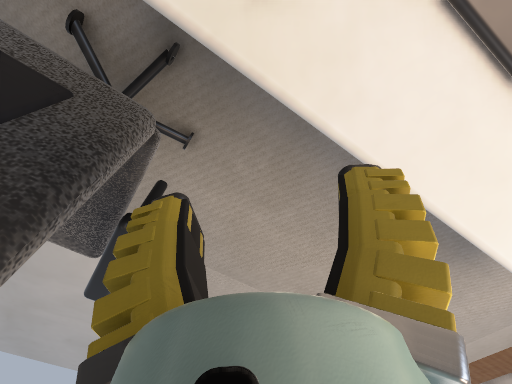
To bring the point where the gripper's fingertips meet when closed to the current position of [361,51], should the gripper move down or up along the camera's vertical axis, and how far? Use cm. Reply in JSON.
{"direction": "up", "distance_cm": 11.9}

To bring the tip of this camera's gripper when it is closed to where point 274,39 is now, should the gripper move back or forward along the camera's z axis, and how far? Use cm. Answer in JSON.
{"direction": "forward", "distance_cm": 7.2}

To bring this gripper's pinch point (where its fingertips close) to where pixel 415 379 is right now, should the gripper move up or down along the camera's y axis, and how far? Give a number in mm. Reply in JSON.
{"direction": "down", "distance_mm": 18}

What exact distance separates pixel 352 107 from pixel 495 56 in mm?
104

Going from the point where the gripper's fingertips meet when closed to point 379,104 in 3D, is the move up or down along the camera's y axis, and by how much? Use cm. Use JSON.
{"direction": "up", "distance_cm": 8.6}

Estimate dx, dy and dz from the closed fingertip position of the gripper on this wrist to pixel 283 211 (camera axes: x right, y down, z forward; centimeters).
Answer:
(12.5, 8.0, 106.9)

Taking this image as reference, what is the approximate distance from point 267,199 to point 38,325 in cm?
194.7

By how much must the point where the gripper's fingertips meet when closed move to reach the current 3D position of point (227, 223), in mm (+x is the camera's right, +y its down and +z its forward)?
(-143, 142, 1113)

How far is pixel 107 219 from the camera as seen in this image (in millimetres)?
573

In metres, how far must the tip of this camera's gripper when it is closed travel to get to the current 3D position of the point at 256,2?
0.157

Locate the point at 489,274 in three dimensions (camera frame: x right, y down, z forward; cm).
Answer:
(130.2, 46.0, 140.8)

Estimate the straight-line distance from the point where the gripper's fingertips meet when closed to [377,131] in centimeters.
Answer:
16.5

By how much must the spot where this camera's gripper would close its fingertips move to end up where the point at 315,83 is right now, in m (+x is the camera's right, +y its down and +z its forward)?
(0.044, -0.100, 0.088)

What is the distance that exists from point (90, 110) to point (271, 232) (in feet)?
3.370

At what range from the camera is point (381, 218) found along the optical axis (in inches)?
3.09

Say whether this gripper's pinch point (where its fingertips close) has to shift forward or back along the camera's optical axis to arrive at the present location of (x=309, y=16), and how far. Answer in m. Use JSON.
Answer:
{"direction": "forward", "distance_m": 0.063}

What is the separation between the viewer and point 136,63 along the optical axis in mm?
852

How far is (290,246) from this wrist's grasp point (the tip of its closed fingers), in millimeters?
1236

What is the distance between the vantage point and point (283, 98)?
0.215m

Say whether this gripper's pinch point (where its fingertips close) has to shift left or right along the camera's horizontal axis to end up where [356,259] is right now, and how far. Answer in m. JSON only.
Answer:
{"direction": "right", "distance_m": 0.023}
